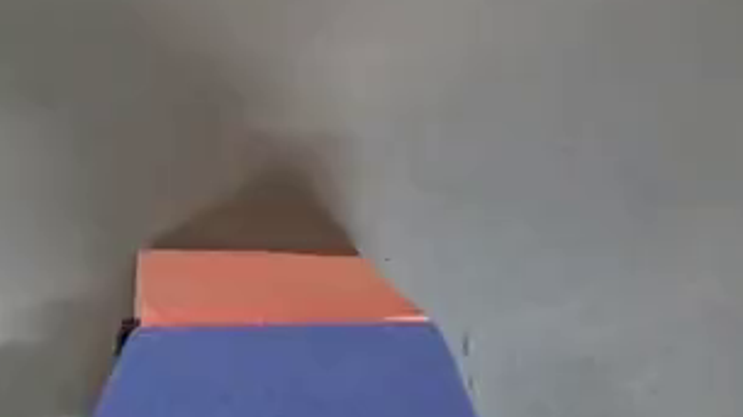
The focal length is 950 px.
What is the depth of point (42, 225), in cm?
24.0
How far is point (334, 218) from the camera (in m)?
0.251
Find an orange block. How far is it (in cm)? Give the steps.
Pixel: (186, 286)
Opposite edges: (137, 287), (393, 287)
Apparent size = 393 - 137 = 256 px
Actual size ≈ 6.3 cm
Depth = focal length * actual size / apparent size = 950 * 6.3 / 256 = 23.4 cm
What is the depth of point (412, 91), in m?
0.248
